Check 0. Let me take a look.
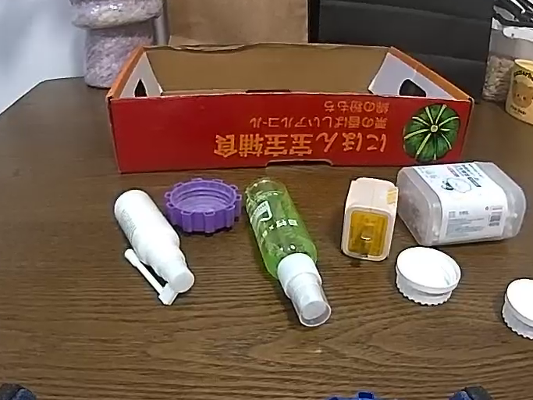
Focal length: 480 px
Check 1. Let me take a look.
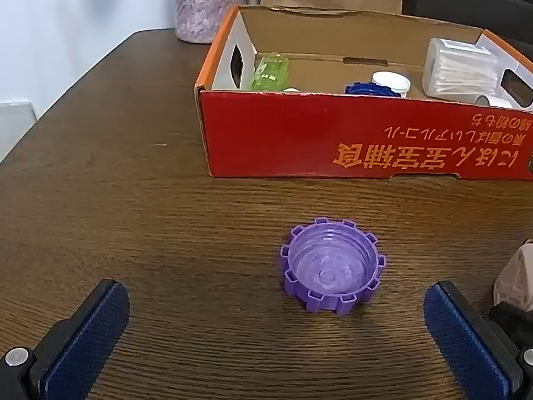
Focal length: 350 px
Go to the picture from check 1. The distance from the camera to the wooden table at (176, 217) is 0.218 m.
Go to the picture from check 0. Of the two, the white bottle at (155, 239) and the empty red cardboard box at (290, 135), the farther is the empty red cardboard box.
